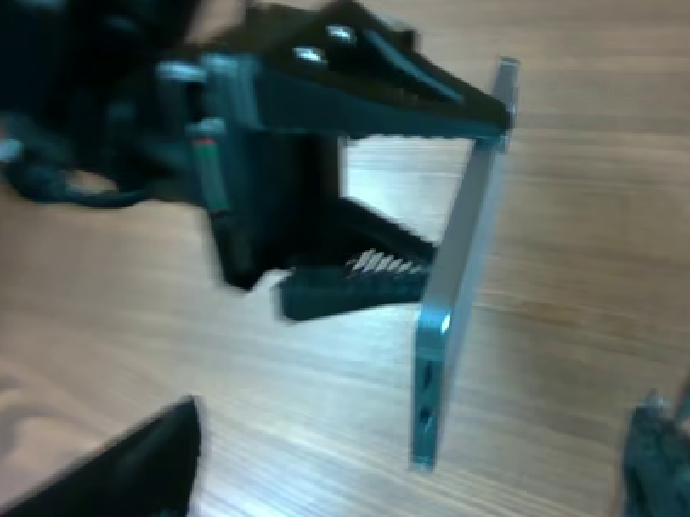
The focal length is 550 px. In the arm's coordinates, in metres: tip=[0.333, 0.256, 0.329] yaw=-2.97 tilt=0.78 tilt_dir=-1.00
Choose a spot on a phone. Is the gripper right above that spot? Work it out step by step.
Phone: pixel (452, 267)
Where the gripper would land: (583, 400)
Gap right in the image ≈ -0.001 m
Gap up in the image ≈ 0.035 m
Image right, in the arm's axes = (cos(yaw), sin(yaw)) = (cos(-2.97), sin(-2.97)) = (-0.985, -0.171)
Image up, in the arm's axes = (-sin(yaw), cos(yaw)) = (0.171, -0.985)
Move = gap right * image right + gap up * image up = -0.001 * (-0.985, -0.171) + 0.035 * (0.171, -0.985) = (0.007, -0.034) m
Target = tip + move = (0.333, 0.256) + (0.007, -0.034) = (0.340, 0.222) m
Length of the move = sqrt(0.007^2 + (-0.034)^2) = 0.035 m
Lined up (within 0.02 m)? 0.035 >= 0.02, so no
